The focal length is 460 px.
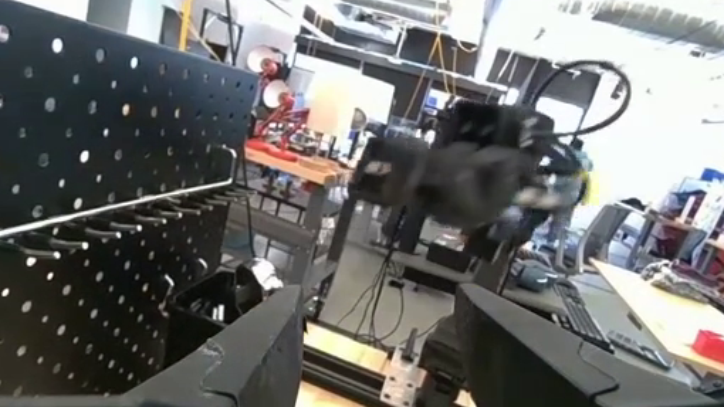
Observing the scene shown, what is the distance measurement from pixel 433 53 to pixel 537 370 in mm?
5284

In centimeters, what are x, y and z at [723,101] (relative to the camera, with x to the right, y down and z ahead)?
(331.1, -93.2, 438.6)

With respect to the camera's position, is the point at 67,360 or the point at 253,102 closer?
the point at 67,360

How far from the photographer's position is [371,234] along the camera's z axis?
11.976ft

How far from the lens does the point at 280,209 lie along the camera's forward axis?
2.74 metres

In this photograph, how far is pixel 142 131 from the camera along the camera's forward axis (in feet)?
0.87

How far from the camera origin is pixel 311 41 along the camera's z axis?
5.31 metres

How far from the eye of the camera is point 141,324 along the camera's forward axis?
1.083 ft

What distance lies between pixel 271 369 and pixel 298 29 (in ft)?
18.85

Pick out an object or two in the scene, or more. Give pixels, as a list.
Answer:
- hooks (105, 233)

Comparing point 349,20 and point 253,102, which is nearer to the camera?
point 253,102

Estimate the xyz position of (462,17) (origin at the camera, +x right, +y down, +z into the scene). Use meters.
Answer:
(0.988, -1.845, 4.709)

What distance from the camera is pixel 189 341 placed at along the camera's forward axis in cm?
32.8

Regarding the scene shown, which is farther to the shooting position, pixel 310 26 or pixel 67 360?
pixel 310 26

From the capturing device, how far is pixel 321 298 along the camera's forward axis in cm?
277.5

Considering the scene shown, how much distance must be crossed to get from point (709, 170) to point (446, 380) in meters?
4.95

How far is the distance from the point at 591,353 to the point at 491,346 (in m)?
0.02

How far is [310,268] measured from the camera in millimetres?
2400
